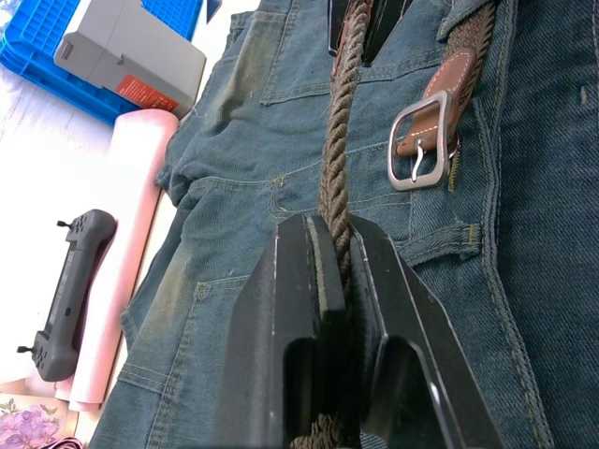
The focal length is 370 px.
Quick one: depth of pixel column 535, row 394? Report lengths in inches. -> Measured from the camera, pixel column 535, row 394 is 4.8 inches away.
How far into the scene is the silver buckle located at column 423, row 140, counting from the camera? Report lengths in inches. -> The distance from the camera to the silver buckle located at column 423, row 140 is 7.4 inches.
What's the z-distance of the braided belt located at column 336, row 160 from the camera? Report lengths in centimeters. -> In camera coordinates, the braided belt located at column 336, row 160 has a depth of 8.4 centimeters.
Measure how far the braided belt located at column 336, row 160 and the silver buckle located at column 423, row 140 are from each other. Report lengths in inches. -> The vector from the braided belt located at column 336, row 160 to the silver buckle located at column 423, row 140 has a length of 4.7 inches.
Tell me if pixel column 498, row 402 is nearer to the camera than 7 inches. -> Yes
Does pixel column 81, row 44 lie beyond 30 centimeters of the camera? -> Yes
